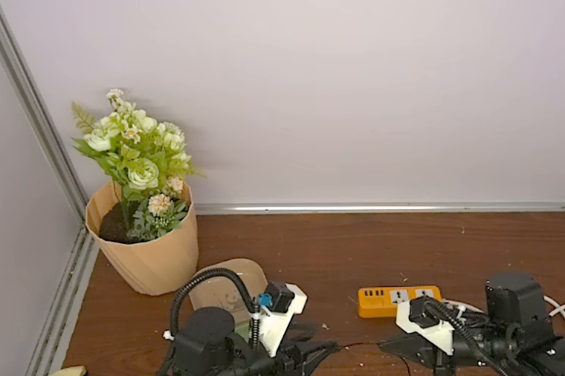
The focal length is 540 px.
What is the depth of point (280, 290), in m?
0.672
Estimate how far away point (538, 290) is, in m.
0.635
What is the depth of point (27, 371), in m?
1.043
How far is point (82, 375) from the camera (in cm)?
97.0
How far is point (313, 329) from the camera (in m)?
0.776
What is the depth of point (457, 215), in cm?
123.2
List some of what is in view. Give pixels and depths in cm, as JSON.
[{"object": "artificial green white flowers", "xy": [149, 163], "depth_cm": 92.7}, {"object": "peach flower pot", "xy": [166, 265], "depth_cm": 98.8}, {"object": "white power strip cord", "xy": [557, 310], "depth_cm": 104.8}]
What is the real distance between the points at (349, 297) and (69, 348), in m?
0.545
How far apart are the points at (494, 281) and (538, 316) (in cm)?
6.5
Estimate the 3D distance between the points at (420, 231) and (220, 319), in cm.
67.5
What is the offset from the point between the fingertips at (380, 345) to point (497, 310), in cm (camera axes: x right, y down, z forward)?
13.0, -6.1, -10.8
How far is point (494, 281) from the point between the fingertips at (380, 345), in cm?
19.2
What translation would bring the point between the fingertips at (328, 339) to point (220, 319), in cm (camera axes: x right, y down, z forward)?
-13.4, -4.4, -13.1
